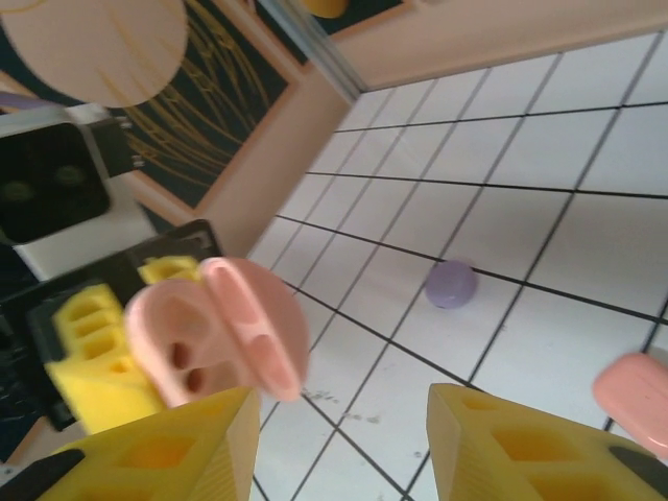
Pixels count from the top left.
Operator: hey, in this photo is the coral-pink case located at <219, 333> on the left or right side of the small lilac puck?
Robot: left
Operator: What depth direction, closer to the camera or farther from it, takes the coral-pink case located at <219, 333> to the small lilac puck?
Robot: farther
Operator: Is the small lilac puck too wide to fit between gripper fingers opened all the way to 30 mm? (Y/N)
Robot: Y
